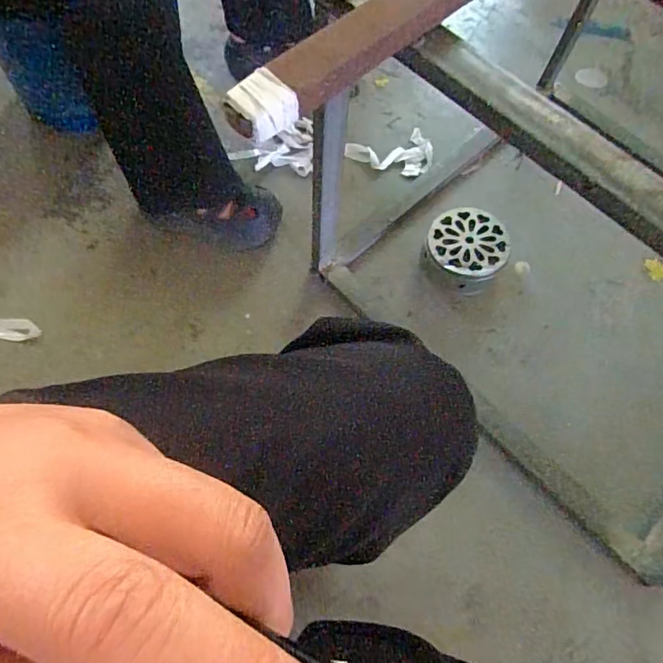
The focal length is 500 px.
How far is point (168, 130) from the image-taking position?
0.783 metres

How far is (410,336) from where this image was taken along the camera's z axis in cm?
34.8

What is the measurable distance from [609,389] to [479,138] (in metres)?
0.523

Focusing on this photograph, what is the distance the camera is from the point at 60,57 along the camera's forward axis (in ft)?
2.422

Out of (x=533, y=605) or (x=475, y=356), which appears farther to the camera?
(x=475, y=356)

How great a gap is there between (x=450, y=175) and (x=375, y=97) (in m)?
0.240

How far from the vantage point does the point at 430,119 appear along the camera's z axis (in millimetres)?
1010

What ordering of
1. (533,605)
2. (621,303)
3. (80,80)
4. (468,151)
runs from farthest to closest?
(468,151) > (621,303) > (80,80) > (533,605)

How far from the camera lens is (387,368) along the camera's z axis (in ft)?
1.147

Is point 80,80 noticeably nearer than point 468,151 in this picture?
Yes

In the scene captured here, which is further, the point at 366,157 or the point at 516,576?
the point at 366,157

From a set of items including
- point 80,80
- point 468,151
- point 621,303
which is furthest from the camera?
point 468,151

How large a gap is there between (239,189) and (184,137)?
113 millimetres

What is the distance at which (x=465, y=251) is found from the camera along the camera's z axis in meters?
0.832

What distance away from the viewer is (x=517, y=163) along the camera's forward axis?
0.973 m

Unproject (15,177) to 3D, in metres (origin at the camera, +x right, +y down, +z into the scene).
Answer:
(-0.578, -0.281, 0.922)

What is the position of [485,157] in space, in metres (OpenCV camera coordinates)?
(0.296, -0.334, 0.965)

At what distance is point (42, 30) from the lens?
707 millimetres

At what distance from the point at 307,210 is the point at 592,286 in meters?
0.541

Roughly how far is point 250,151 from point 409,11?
62.4cm

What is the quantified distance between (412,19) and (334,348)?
26.0 cm

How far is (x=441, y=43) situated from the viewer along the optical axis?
15.83 inches

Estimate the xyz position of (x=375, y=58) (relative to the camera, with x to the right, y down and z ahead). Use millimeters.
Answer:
(33, -207, 381)
